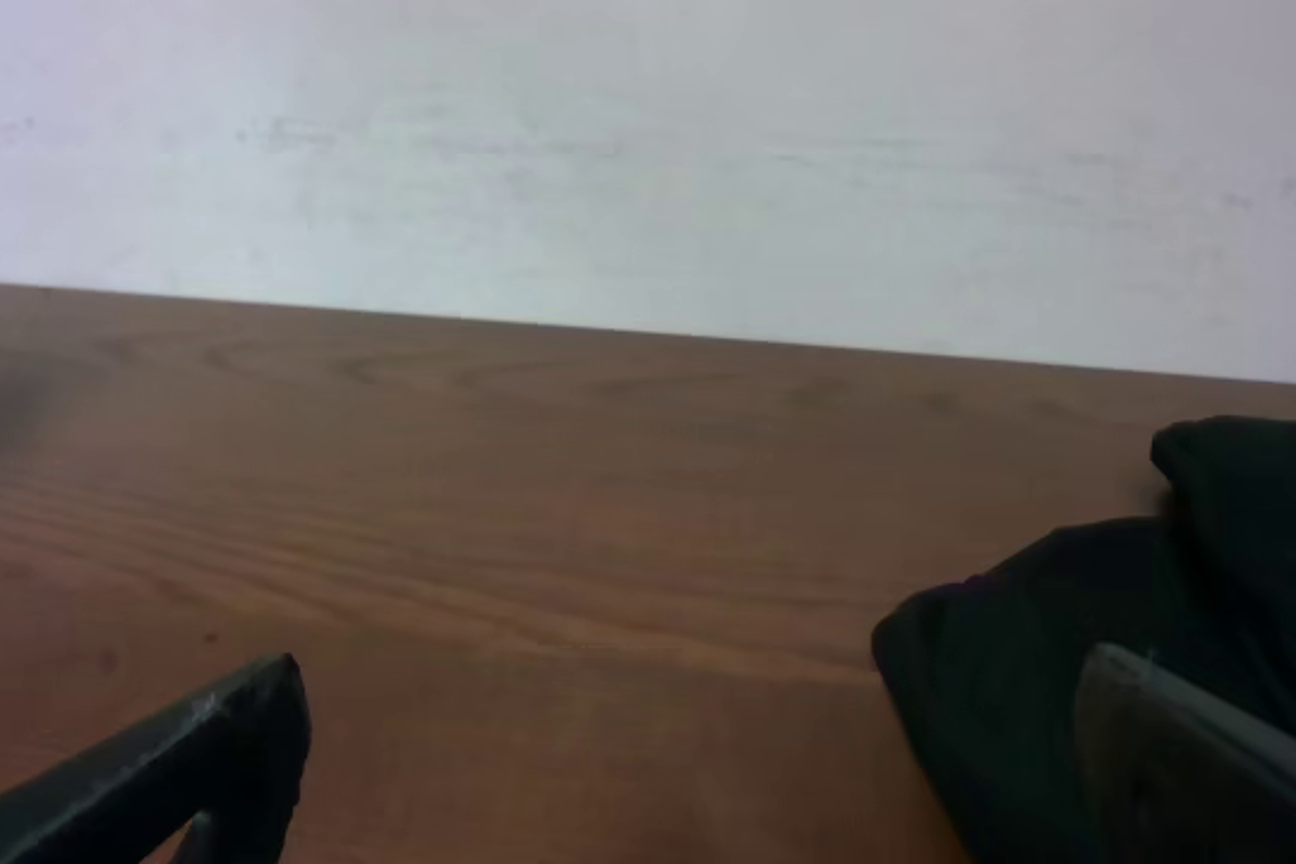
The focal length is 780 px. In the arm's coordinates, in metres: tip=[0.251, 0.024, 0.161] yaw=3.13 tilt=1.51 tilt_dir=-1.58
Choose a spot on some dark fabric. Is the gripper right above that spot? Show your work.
Dark fabric: pixel (1280, 591)
Going straight down, the gripper lands: below the picture
Error right in the picture ≈ 0.248 m
Error up in the picture ≈ 0.190 m
Picture right, in the arm's axes = (cos(yaw), sin(yaw)) = (cos(3.13), sin(3.13)) = (-1.000, 0.012)
Picture up, in the arm's axes = (-sin(yaw), cos(yaw)) = (-0.012, -1.000)
Move = error right × picture right + error up × picture up = 0.248 × (-1.000, 0.012) + 0.190 × (-0.012, -1.000) = (-0.250, -0.187) m
Goal = tip + move = (0.251, 0.024) + (-0.250, -0.187) = (0.001, -0.163) m
Length of the move = √((-0.250)² + (-0.187)²) = 0.312 m
Lined up (within 0.02 m)? 0.312 ≥ 0.02, so no
